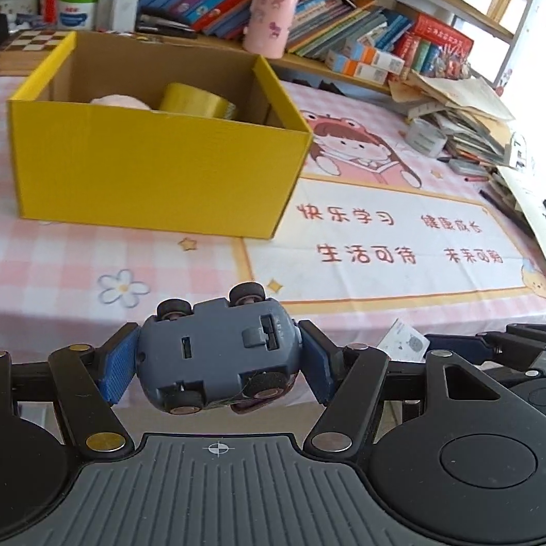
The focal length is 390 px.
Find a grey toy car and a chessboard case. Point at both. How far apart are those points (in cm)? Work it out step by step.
Grey toy car: pixel (220, 351), depth ≈ 12.1 cm
Chessboard case: pixel (19, 55), depth ≈ 50.2 cm
Offset across the image ≈ 45.3 cm
Depth offset = 50.2 - 12.1 = 38.1 cm
Straight-line distance = sqrt(offset across the image^2 + depth offset^2) = sqrt(45.3^2 + 38.1^2) = 59.2 cm
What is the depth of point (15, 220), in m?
0.31
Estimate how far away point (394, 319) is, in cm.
32.9
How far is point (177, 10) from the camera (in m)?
0.70
